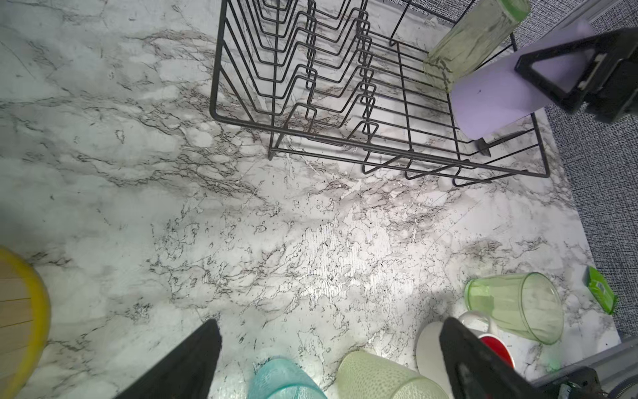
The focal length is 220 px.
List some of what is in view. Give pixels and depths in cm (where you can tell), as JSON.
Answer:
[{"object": "white cup", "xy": [428, 345], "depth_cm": 30.0}, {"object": "green scrap", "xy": [601, 290]}, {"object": "worktop", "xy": [276, 224], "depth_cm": 28.9}]

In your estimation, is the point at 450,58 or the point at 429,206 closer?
the point at 429,206

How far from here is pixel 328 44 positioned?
384 millimetres

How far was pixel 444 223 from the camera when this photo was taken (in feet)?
1.256

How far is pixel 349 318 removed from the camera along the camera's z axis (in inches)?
11.49

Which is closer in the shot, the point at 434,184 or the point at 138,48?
the point at 138,48

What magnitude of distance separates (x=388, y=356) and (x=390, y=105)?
14.70 inches

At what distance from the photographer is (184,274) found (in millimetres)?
243

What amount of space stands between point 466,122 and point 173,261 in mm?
408

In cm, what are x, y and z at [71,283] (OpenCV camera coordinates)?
(-24.2, 7.1, 21.1)

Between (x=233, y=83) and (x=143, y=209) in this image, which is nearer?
(x=143, y=209)

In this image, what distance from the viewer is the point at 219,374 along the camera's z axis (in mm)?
233

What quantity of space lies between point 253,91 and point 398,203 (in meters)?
0.271

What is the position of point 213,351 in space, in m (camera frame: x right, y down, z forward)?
(-0.047, 0.058, 0.093)

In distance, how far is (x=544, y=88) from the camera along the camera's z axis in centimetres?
24.4

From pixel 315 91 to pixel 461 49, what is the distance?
0.268 m

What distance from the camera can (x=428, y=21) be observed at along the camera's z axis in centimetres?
49.9

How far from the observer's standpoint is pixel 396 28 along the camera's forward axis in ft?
1.452
